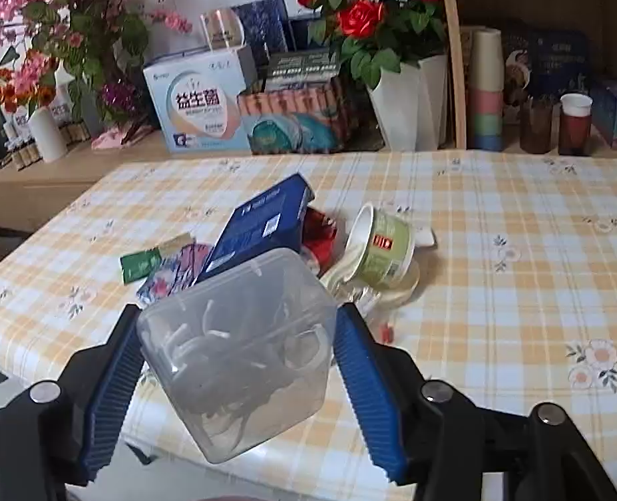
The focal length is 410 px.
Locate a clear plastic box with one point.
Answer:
(240, 358)

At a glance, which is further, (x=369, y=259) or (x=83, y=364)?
(x=369, y=259)

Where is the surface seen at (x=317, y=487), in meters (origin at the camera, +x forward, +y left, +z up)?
(0.294, -0.014, -0.192)

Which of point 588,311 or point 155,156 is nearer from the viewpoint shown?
point 588,311

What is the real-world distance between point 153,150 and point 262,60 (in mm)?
413

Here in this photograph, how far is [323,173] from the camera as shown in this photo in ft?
2.327

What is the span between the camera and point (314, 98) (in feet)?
2.401

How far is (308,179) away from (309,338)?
608 mm

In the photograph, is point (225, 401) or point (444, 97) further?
point (444, 97)

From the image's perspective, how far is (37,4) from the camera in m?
0.824

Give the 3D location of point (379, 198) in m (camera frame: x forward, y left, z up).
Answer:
(0.616, -0.108, 0.077)

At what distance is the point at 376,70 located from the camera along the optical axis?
1.974 feet

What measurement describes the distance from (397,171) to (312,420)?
460mm

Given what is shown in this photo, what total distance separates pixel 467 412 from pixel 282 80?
89.9 centimetres

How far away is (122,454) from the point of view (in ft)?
2.665

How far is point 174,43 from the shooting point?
3.681ft

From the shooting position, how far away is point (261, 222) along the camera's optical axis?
49.0 cm

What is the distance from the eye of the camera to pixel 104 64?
1.070 metres
